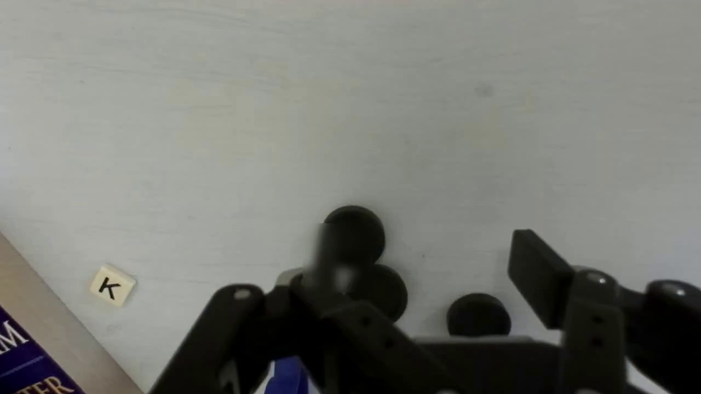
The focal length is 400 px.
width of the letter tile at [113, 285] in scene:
2.0 cm
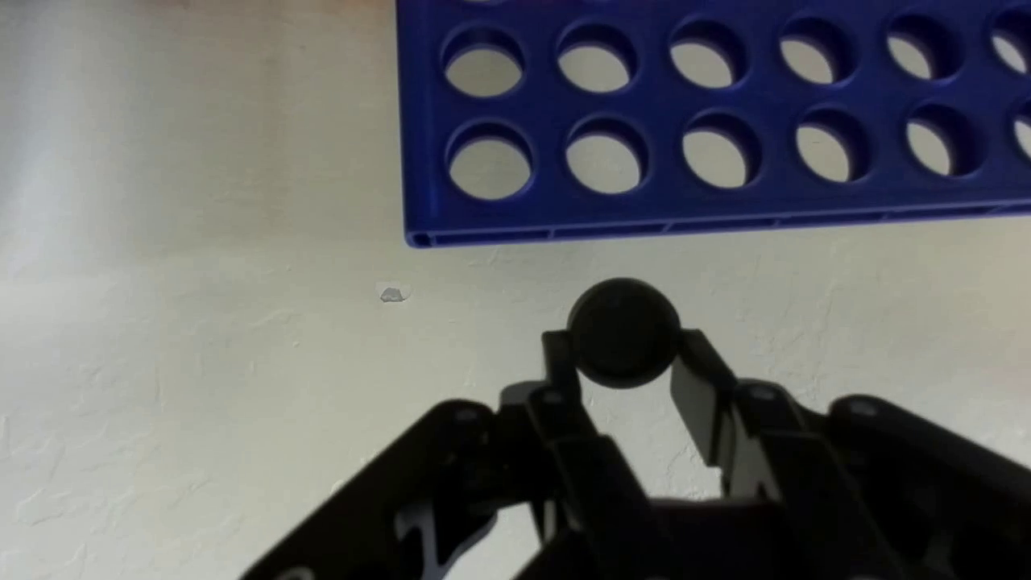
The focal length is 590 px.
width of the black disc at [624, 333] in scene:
3.0 cm
